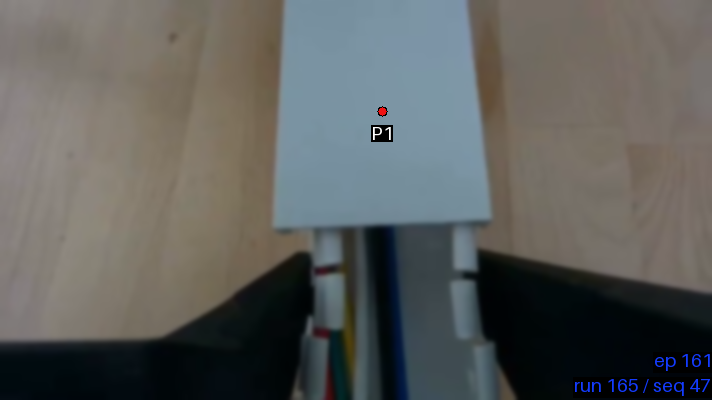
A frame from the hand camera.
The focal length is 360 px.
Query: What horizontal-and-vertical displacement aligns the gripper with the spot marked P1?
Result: 4 millimetres left, 46 millimetres up
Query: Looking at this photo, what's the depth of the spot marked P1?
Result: About 89 millimetres
